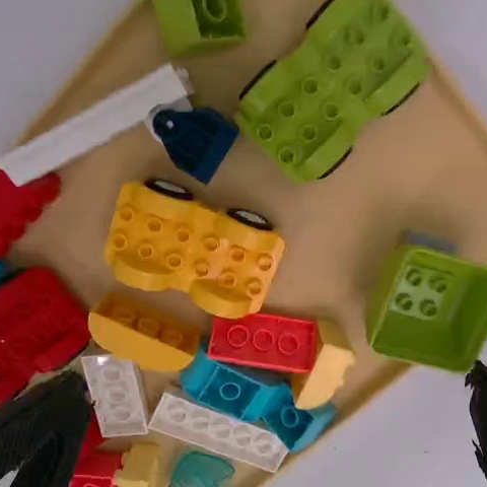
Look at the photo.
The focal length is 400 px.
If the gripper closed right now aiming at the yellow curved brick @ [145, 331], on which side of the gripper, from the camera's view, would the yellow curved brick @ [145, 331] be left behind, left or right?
left
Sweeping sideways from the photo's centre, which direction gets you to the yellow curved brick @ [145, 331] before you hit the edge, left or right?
left
